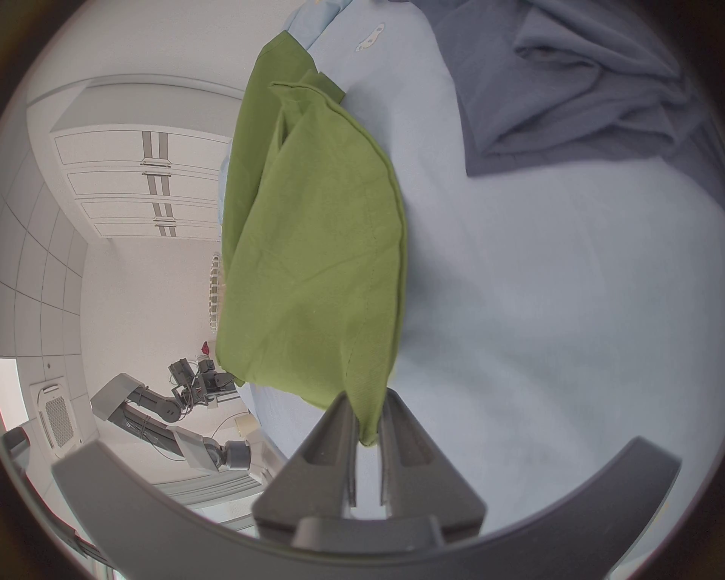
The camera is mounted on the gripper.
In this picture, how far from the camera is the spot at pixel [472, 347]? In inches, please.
3.4
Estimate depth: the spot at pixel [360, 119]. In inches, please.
5.5
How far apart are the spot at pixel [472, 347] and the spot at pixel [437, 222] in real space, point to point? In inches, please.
2.6
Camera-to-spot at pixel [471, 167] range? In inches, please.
3.1
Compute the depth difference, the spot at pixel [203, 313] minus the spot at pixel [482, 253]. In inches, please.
86.0
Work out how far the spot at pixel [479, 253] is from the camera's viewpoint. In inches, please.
3.3
